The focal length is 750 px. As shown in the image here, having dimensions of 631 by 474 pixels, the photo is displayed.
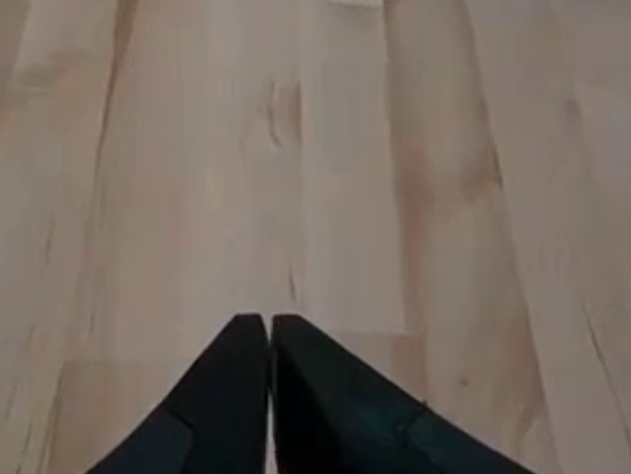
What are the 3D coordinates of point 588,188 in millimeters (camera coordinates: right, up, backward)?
(122, 22, -361)

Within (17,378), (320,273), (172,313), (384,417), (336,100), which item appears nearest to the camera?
(384,417)

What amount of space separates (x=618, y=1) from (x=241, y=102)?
0.228 m

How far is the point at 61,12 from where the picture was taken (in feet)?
1.195

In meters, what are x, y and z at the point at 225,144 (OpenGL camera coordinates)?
(-0.042, 0.042, -0.339)

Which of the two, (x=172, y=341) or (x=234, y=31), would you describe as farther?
(x=234, y=31)

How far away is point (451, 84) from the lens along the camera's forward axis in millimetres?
383

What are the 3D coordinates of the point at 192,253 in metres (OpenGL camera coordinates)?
(-0.052, -0.007, -0.307)

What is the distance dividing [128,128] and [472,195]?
6.23 inches

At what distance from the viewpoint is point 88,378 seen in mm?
271

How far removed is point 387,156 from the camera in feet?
1.153

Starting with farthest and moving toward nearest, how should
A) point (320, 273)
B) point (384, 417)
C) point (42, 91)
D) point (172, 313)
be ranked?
point (42, 91)
point (320, 273)
point (172, 313)
point (384, 417)

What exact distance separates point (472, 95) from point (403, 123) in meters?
0.042

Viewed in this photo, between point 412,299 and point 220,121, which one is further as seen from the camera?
point 220,121

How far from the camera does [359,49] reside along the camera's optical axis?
15.13 inches

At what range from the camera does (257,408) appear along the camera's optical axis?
0.251ft

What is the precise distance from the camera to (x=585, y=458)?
0.292 metres

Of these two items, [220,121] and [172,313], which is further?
[220,121]

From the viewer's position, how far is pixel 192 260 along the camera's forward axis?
30.5cm

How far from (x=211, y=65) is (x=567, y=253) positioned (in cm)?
18.4

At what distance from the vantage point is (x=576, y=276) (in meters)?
0.334

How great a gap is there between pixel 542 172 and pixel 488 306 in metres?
0.080

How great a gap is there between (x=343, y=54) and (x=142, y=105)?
106mm
